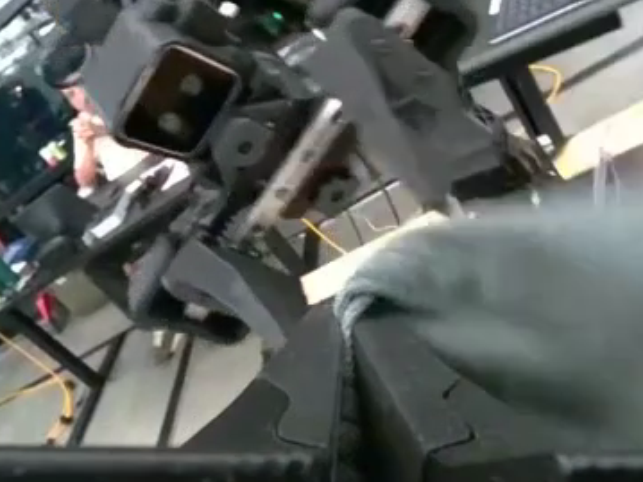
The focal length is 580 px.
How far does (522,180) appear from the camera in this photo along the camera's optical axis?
0.62 metres

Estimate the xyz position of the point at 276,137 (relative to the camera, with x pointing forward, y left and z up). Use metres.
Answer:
(0.251, 0.020, 0.045)

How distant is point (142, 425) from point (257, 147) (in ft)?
8.51

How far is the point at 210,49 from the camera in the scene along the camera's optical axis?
0.789ft

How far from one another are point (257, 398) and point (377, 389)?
20 mm

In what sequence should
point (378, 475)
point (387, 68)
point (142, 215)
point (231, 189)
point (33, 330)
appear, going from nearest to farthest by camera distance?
point (378, 475) → point (387, 68) → point (231, 189) → point (142, 215) → point (33, 330)

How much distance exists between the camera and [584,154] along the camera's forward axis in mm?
741

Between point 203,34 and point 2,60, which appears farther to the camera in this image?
point 2,60

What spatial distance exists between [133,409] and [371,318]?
287.5 centimetres

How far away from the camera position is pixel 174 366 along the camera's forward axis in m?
2.79

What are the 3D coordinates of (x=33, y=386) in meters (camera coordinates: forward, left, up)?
(3.401, 1.739, -0.874)

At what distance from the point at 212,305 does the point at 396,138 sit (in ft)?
0.36

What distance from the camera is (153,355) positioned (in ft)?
9.82

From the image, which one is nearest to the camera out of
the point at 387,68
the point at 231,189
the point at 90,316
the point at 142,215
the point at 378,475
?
the point at 378,475

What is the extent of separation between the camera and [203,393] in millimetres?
2488

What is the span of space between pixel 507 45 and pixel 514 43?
0.035 ft

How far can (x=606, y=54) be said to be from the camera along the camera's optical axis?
2.37 metres

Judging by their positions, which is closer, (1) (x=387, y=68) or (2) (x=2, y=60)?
(1) (x=387, y=68)

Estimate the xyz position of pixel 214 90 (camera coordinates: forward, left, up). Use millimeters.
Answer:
(245, 46, 64)

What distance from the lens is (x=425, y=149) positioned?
203 millimetres

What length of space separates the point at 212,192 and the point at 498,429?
0.21 metres

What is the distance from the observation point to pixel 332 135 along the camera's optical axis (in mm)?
257

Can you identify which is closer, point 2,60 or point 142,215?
point 142,215
